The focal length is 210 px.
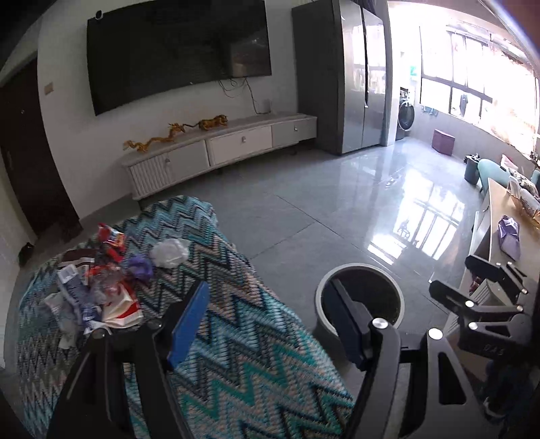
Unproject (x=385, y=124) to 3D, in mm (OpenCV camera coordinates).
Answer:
(1519, -1328, 2114)

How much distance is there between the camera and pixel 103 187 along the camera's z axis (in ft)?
4.194

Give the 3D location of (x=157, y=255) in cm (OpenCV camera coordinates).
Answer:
(-17.7, 4.5, 29.9)

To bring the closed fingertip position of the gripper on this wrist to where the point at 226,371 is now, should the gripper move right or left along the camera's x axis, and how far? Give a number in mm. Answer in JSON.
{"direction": "left", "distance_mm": 47}

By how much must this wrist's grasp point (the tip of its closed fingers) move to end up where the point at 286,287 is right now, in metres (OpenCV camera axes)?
(0.077, 0.209, 0.695)

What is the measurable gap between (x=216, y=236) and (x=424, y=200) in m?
1.629

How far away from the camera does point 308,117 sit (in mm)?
1845

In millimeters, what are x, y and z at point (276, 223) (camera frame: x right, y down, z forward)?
(52, -24, 1154)

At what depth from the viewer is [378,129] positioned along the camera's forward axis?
2.084m

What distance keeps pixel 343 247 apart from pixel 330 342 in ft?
1.645

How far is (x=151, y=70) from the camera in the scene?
3.334 feet

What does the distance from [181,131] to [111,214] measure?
87.4 centimetres

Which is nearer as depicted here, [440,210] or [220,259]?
[220,259]

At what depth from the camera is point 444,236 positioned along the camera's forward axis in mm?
965

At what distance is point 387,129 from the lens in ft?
7.022

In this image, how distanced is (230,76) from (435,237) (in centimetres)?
196.6

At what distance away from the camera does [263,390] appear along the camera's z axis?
176mm

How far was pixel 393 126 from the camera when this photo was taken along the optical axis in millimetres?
2178

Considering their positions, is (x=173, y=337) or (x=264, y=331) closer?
(x=173, y=337)

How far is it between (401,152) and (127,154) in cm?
298.4

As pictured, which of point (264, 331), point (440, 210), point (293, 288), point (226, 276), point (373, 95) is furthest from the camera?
point (373, 95)

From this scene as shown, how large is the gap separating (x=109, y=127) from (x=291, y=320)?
1.707 metres

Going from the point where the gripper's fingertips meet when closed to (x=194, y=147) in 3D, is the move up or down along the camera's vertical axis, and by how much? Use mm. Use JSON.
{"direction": "up", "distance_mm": 614}

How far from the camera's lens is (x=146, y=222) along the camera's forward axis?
1.414ft

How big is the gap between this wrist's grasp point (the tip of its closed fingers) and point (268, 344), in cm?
13.9

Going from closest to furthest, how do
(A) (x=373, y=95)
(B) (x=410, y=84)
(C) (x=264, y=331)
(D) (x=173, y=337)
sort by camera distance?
(D) (x=173, y=337) < (C) (x=264, y=331) < (A) (x=373, y=95) < (B) (x=410, y=84)

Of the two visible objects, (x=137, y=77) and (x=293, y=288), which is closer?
(x=293, y=288)
